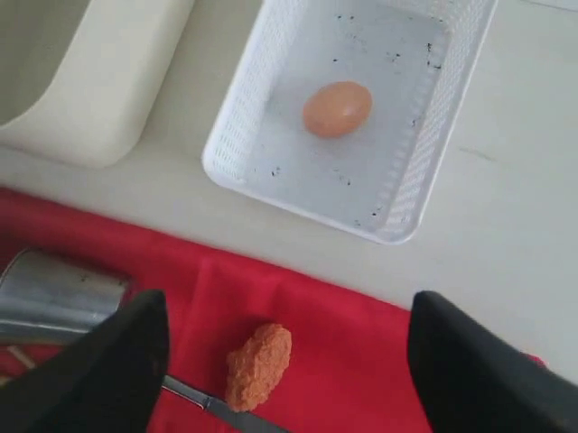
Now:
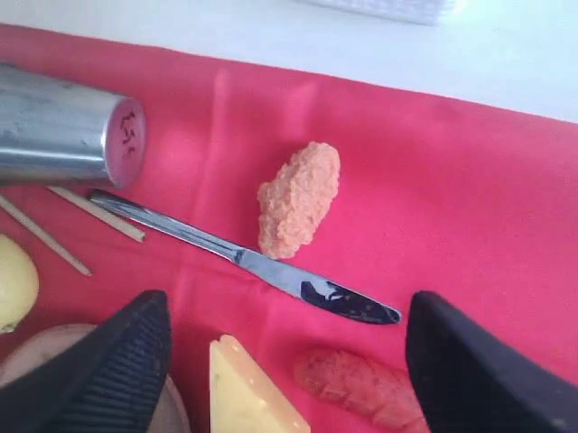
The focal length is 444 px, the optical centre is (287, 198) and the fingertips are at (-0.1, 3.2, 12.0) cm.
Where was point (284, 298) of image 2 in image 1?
out of view
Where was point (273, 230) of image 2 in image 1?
[238, 393]
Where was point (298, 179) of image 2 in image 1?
[260, 356]
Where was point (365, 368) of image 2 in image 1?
out of view
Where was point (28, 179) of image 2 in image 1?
[44, 343]
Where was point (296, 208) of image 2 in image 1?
[257, 379]
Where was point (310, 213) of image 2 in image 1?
[267, 381]
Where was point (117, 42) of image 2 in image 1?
[119, 220]
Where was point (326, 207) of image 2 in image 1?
[279, 376]
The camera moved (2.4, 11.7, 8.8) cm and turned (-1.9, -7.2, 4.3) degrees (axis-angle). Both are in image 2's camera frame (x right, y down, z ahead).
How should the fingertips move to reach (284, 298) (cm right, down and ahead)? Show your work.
Same point in image 1: out of view, so can't triangulate
Estimated depth ≈ 26.4 cm
Right of the camera = (x − centre x) × depth ÷ focal length = (284 − 287) × 26.4 ÷ 444 = -0.2 cm
Down from the camera = (y − centre y) × depth ÷ focal length = (298 − 198) × 26.4 ÷ 444 = 5.9 cm
Offset = (right, down, depth) − fingertips = (-0.2, 5.9, 26.4) − (-0.1, 3.2, 12.0) = (-0.1, 2.7, 14.4) cm
If I closed now, would that point be between the fingertips? no
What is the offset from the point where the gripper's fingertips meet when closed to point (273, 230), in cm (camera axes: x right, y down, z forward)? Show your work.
Same point in image 1: (238, 393)
Lens distortion: small
Without the rotation = (238, 393) rotated by (1.9, 7.2, -4.3) degrees = (308, 376)
Parallax in y = 376 − 230 = 146 px
Pixels from centre = 376 − 198 = 178 px
Depth = (focal length × move down − pixels from centre × move ahead) ÷ parallax = (444 × 11.7 − 178 × 8.8) ÷ 146 = (5194.8 − 1566.4) ÷ 146 = 3628.4 ÷ 146 = 24.9 cm
Right of the camera = (x − centre x) × depth ÷ focal length = (273 − 287) × 24.9 ÷ 444 = -0.8 cm
Down from the camera = (y − centre y) × depth ÷ focal length = (230 − 198) × 24.9 ÷ 444 = 1.8 cm
Offset = (right, down, depth) − fingertips = (-0.8, 1.8, 24.9) − (-0.1, 3.2, 12.0) = (-0.7, -1.4, 12.9) cm
If I closed now, would that point be between the fingertips? no
